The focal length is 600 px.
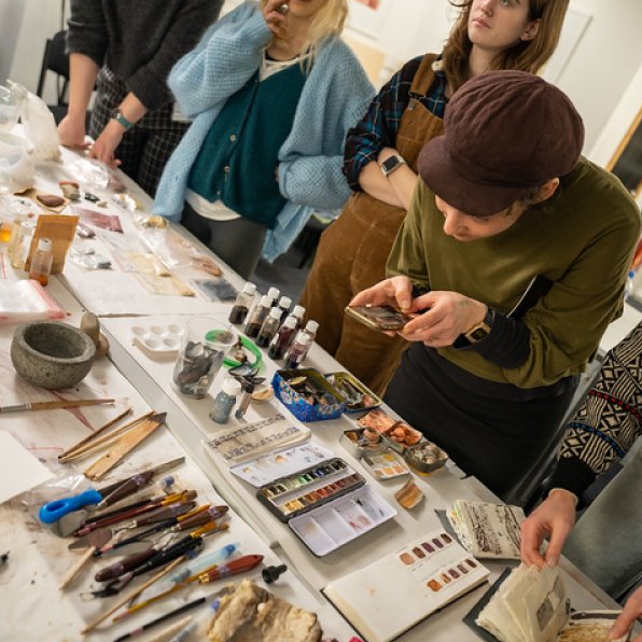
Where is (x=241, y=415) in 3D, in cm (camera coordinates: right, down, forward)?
(-17, 20, 129)

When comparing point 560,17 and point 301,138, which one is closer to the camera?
point 560,17

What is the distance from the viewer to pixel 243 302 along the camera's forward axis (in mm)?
1621

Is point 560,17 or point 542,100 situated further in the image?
point 560,17

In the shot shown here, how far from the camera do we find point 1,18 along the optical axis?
4.58 metres

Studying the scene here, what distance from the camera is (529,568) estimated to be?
108 cm

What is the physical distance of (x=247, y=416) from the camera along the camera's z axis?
1.30 m

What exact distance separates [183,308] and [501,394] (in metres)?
0.85

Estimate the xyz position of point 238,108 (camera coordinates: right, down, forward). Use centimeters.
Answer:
(-26, -68, 198)

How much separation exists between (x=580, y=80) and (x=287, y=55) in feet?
12.4

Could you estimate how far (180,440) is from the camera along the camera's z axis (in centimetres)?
115

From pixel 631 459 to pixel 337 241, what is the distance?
3.43ft

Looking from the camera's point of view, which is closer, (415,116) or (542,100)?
(542,100)

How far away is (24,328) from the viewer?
3.73 ft

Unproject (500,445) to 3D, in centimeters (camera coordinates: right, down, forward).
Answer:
(46, 32, 152)

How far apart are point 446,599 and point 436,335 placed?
0.53m

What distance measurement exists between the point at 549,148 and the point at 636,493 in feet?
2.87

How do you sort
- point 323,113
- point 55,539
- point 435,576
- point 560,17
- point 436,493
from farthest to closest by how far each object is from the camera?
point 323,113, point 560,17, point 436,493, point 435,576, point 55,539

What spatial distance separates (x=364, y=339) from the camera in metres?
1.84

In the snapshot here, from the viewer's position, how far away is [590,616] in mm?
1051

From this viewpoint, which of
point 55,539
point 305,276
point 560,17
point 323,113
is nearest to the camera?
point 55,539

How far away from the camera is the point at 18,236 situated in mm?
1538

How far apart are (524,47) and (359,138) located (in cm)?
49
